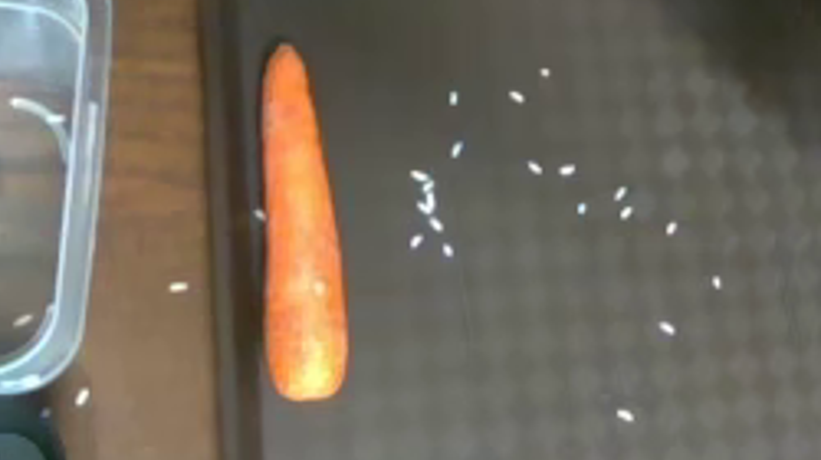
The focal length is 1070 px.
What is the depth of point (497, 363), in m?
0.413
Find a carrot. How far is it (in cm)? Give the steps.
Position in the image: (303, 284)
Edges: (301, 57), (308, 398)
Size in pixels = sqrt((308 - 301)^2 + (398 - 57)^2) = 341 px
Actual size ≈ 13.1 cm
Distance = focal length * actual size / size in pixels = 1070 * 13.1 / 341 = 41.1 cm
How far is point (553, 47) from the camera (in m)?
0.455
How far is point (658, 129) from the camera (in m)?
0.458
